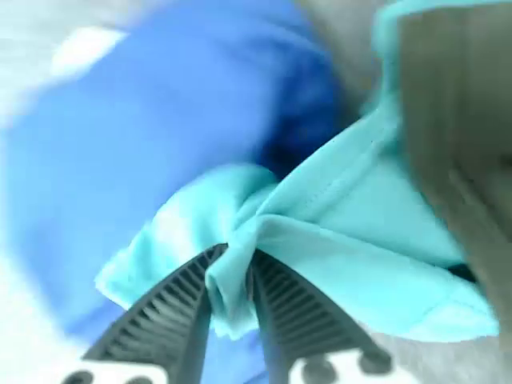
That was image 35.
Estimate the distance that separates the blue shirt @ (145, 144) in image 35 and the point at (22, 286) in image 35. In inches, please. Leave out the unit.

8.2

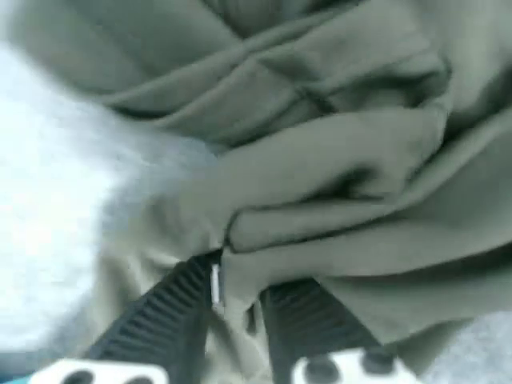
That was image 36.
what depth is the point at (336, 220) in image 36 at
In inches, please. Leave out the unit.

4.8

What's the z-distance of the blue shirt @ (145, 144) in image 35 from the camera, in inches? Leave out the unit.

7.6

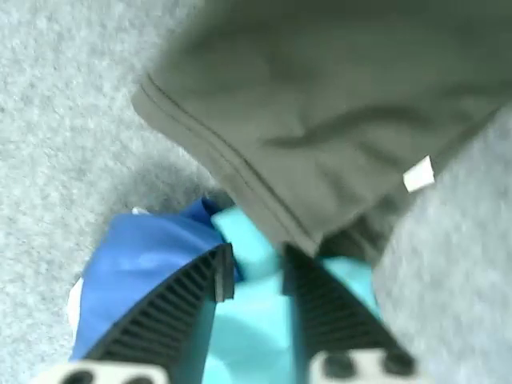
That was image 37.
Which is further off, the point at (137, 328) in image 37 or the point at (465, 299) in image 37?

point at (465, 299) in image 37

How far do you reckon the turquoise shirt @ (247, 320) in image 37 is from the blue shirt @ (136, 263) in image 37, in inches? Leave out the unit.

2.7

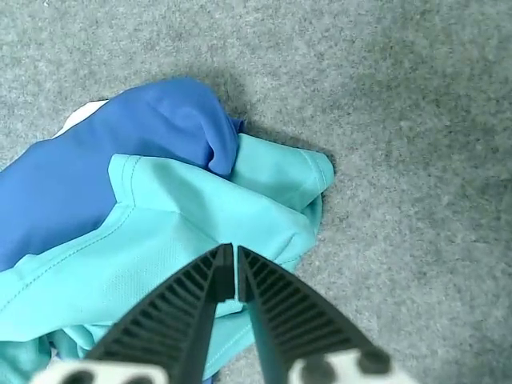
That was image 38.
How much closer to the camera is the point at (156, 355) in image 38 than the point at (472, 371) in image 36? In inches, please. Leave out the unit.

3.7

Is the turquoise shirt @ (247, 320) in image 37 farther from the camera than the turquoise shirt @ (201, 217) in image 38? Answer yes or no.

no

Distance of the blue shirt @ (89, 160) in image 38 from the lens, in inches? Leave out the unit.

9.9

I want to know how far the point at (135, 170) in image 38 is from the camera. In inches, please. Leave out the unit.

8.7

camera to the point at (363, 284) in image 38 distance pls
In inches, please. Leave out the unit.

10.2

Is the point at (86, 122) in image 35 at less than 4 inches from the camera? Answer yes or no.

no

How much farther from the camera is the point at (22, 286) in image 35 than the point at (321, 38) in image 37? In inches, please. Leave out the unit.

4.7

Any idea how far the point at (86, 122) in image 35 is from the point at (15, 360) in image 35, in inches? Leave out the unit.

10.4

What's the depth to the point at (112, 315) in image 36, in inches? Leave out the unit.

5.3

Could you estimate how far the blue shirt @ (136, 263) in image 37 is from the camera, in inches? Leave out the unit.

8.0

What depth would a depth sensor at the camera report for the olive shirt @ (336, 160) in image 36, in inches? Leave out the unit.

4.5

